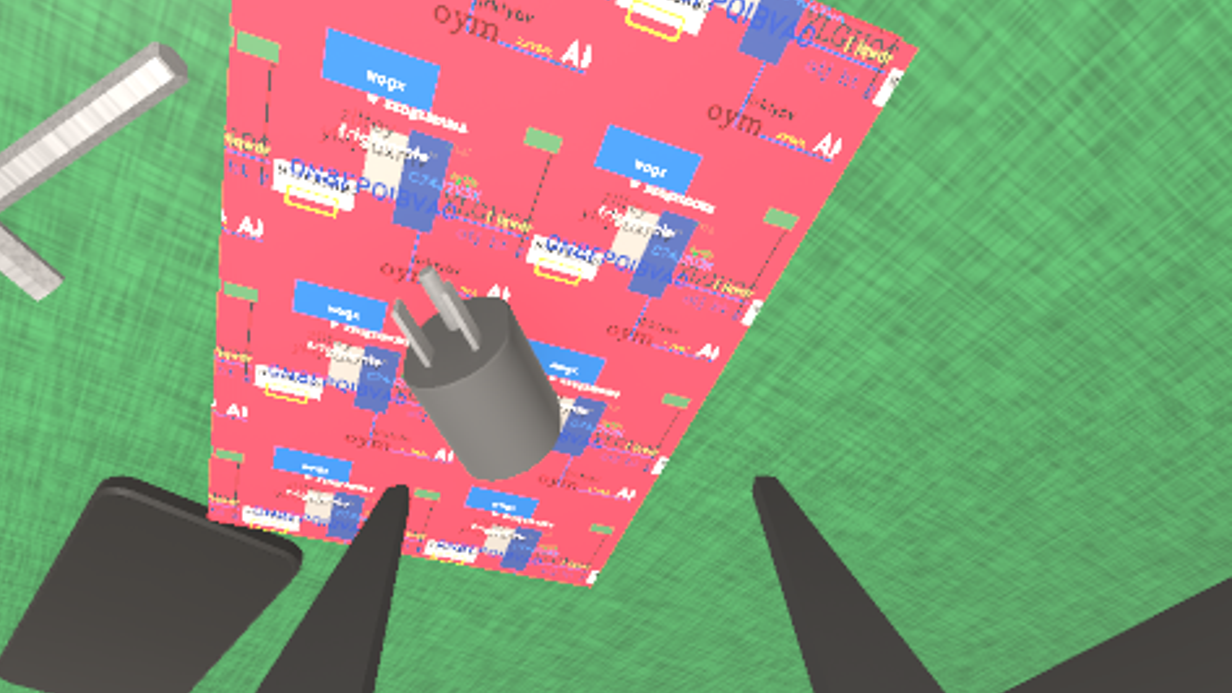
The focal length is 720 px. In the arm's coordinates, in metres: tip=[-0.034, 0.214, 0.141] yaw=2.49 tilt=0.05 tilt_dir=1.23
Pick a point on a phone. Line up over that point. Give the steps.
Phone: pixel (144, 600)
Going straight down, the gripper lands at: (568, 314)
Gap right in the image ≈ -0.162 m
Gap up in the image ≈ -0.125 m
Image right, in the arm's axes = (cos(yaw), sin(yaw)) = (cos(2.49), sin(2.49)) = (-0.795, 0.606)
Image up, in the arm's axes = (-sin(yaw), cos(yaw)) = (-0.606, -0.795)
Move = gap right · image right + gap up · image up = -0.162 · (-0.795, 0.606) + (-0.125) · (-0.606, -0.795) = (0.205, 0.001) m
Goal = tip + move = (-0.034, 0.214) + (0.205, 0.001) = (0.171, 0.215) m
Length of the move = √(0.205² + 0.001²) = 0.205 m
Lined up already (within 0.02 m)? 0.205 ≥ 0.02, so no
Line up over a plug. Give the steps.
Plug: pixel (480, 381)
Going straight down, the gripper lands at: (568, 314)
Gap right in the image ≈ -0.022 m
Gap up in the image ≈ 0.006 m, after correcting for the viewing angle (in raw pixels, the point is below the landing spot)
Image right, in the arm's axes = (cos(yaw), sin(yaw)) = (cos(2.49), sin(2.49)) = (-0.795, 0.606)
Image up, in the arm's axes = (-sin(yaw), cos(yaw)) = (-0.606, -0.795)
Move = gap right · image right + gap up · image up = -0.022 · (-0.795, 0.606) + 0.006 · (-0.606, -0.795) = (0.014, -0.018) m
Goal = tip + move = (-0.034, 0.214) + (0.014, -0.018) = (-0.020, 0.196) m
Length of the move = √(0.014² + (-0.018)²) = 0.023 m
Lined up already (within 0.02 m)? 0.023 ≥ 0.02, so no
